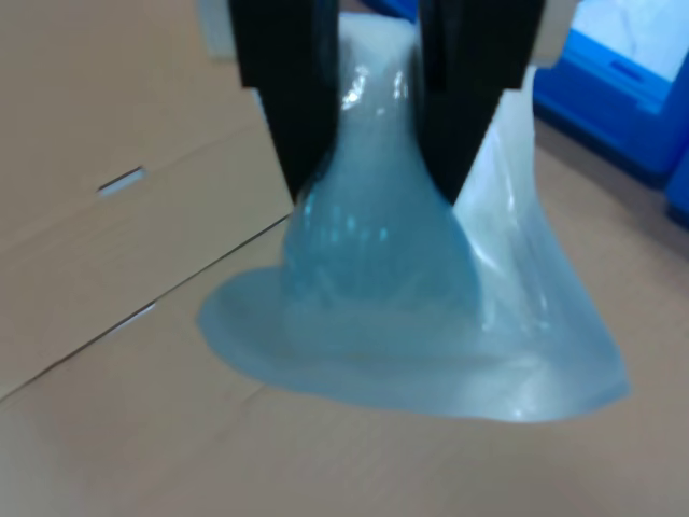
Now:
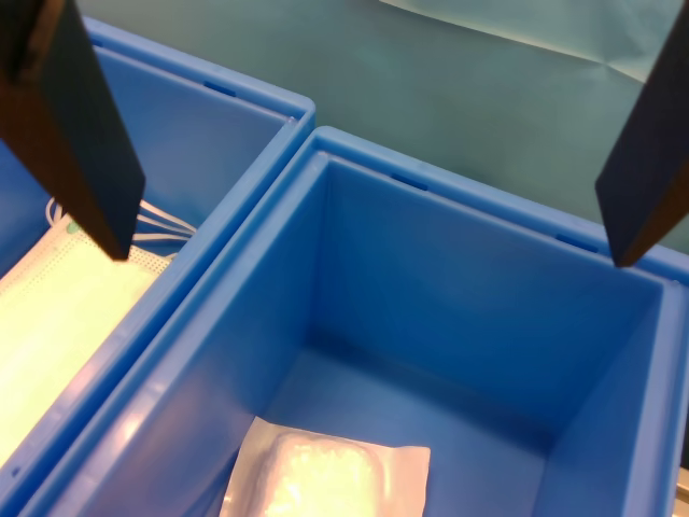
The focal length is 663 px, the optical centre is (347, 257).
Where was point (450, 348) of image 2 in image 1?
out of view
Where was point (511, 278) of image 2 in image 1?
out of view
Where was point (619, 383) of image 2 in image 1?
out of view
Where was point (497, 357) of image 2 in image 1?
out of view
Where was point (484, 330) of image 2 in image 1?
out of view
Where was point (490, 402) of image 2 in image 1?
out of view
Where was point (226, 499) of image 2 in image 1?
out of view
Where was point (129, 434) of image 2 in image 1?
out of view
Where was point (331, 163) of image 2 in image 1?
out of view
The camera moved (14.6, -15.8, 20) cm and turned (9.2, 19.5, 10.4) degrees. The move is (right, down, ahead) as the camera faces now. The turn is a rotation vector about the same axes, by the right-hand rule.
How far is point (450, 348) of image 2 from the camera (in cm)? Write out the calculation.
Match in image 1: out of view, so can't triangulate
Depth ≈ 30.7 cm
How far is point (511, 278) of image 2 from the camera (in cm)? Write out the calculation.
Match in image 1: out of view, so can't triangulate
Depth ≈ 25.6 cm
